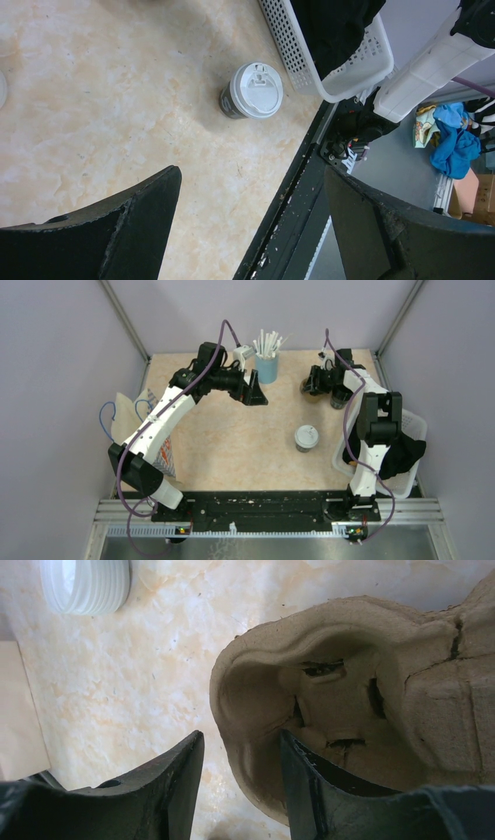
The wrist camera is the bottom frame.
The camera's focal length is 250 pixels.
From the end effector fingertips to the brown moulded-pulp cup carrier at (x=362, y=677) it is 73 mm.
